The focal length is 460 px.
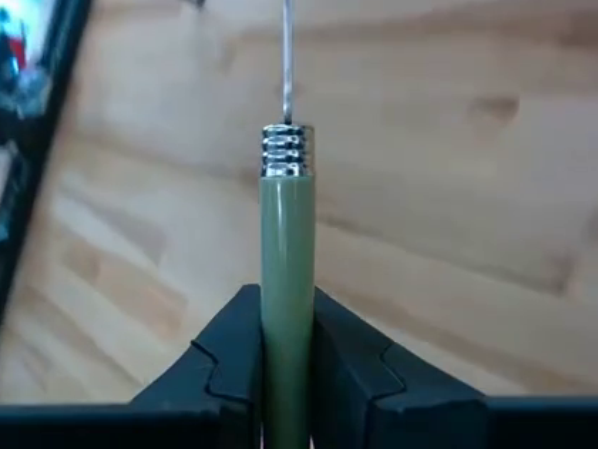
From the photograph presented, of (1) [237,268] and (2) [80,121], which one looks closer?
(1) [237,268]

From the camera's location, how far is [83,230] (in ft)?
1.576

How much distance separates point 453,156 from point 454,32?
7.2 centimetres

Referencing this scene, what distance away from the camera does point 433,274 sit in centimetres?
25.4

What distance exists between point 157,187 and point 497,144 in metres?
0.282

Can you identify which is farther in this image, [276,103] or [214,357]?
[276,103]

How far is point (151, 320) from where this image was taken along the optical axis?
38.4 cm

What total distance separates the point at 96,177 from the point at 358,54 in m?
0.317

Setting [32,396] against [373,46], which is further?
[32,396]

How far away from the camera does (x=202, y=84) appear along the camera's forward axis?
1.305 feet

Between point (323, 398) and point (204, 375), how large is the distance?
0.084 ft

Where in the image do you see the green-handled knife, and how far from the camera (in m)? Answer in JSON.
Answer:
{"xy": [285, 282], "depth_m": 0.084}

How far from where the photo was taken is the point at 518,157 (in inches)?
9.47

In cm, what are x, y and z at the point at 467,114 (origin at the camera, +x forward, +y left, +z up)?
(25.9, -8.8, 5.8)

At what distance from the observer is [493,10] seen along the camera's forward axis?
26.1 cm

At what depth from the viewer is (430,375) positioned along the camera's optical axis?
0.216 feet

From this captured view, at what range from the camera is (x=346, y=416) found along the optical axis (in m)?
0.069

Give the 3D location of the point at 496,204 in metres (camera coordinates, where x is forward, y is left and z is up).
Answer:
(0.242, -0.097, 0.010)
